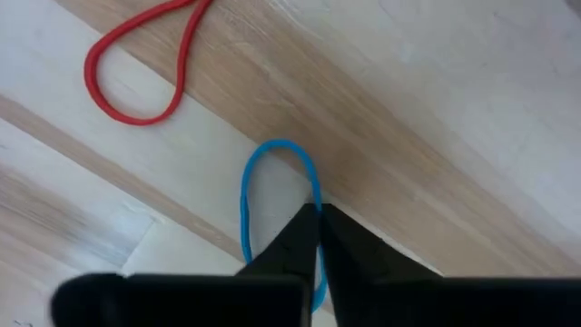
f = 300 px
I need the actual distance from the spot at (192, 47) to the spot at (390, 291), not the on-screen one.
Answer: 82 millimeters
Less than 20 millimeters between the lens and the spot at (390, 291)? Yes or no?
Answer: No.
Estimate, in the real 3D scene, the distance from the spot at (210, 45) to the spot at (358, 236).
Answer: Looks like 69 millimeters.
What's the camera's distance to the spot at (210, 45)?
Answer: 87 millimeters, roughly.
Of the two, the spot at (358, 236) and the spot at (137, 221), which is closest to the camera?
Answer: The spot at (358, 236), it seems.
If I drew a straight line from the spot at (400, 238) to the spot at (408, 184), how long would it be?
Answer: Close to 22 millimeters.
